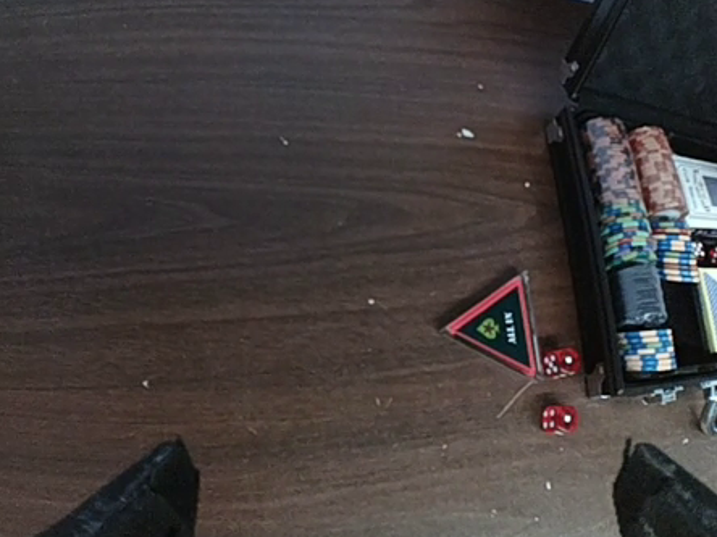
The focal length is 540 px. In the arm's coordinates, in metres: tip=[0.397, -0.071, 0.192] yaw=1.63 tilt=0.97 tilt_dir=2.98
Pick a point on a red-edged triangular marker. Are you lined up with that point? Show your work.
Red-edged triangular marker: pixel (496, 328)
Going straight down, the gripper lands at: (294, 476)
Error right in the picture ≈ 0.112 m
Error up in the picture ≈ 0.090 m
Picture right, in the arm's axes = (cos(yaw), sin(yaw)) = (cos(1.63), sin(1.63)) = (-0.059, 0.998)
Picture up, in the arm's axes = (-sin(yaw), cos(yaw)) = (-0.998, -0.059)
Move = error right · picture right + error up · picture up = 0.112 · (-0.059, 0.998) + 0.090 · (-0.998, -0.059) = (-0.096, 0.106) m
Goal = tip + move = (0.397, -0.071) + (-0.096, 0.106) = (0.301, 0.035) m
Length of the move = √((-0.096)² + 0.106²) = 0.143 m
Lined up (within 0.02 m)? 0.143 ≥ 0.02, so no
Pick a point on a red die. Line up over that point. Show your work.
Red die: pixel (557, 418)
Going straight down, the gripper lands at: (294, 476)
Error right in the picture ≈ 0.151 m
Error up in the picture ≈ 0.035 m
Picture right, in the arm's axes = (cos(yaw), sin(yaw)) = (cos(1.63), sin(1.63)) = (-0.059, 0.998)
Picture up, in the arm's axes = (-sin(yaw), cos(yaw)) = (-0.998, -0.059)
Move = error right · picture right + error up · picture up = 0.151 · (-0.059, 0.998) + 0.035 · (-0.998, -0.059) = (-0.044, 0.149) m
Goal = tip + move = (0.397, -0.071) + (-0.044, 0.149) = (0.353, 0.078) m
Length of the move = √((-0.044)² + 0.149²) = 0.155 m
Lined up before the move (within 0.02 m)? 0.155 ≥ 0.02, so no
